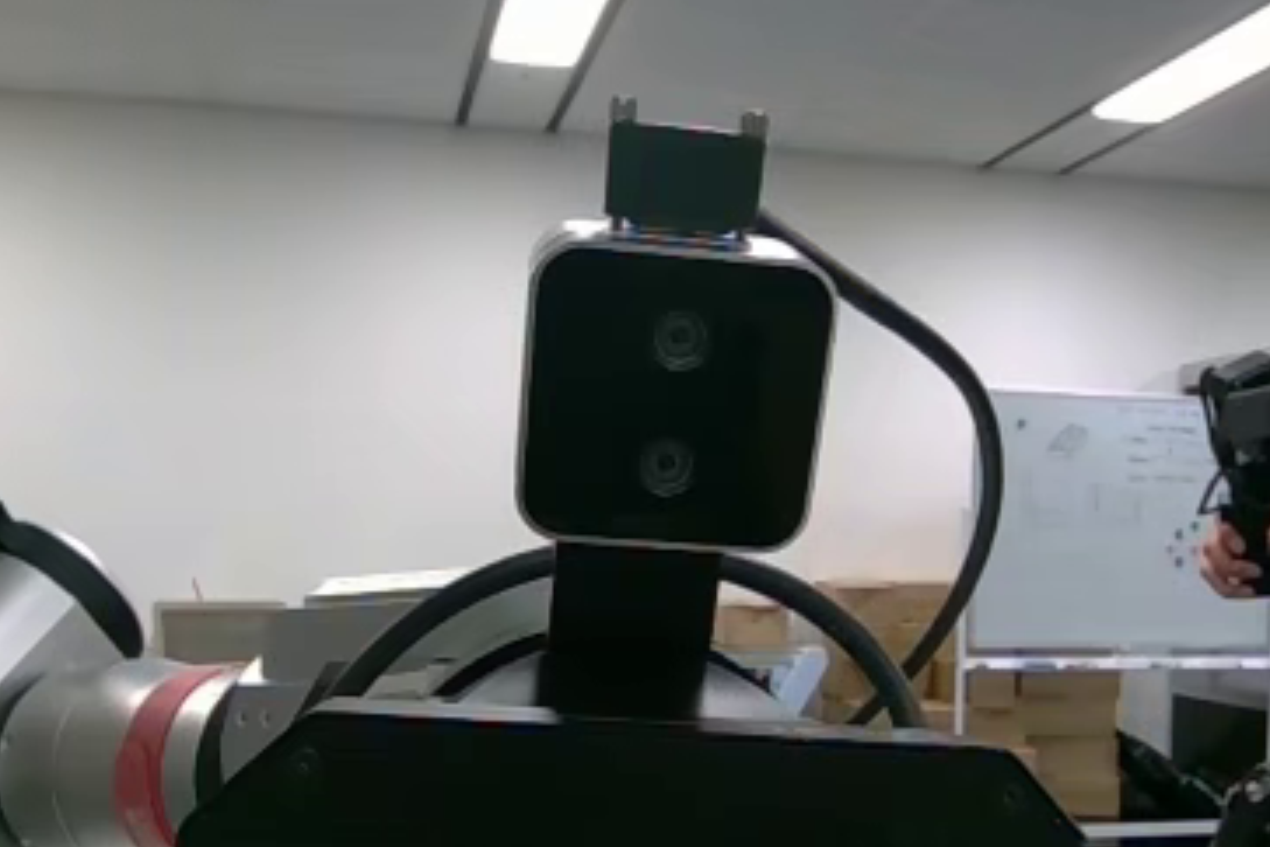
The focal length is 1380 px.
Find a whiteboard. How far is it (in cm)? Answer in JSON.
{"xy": [1103, 519], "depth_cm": 499.1}
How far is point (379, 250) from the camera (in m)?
5.449
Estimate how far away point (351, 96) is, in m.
5.273
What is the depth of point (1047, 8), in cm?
455.8
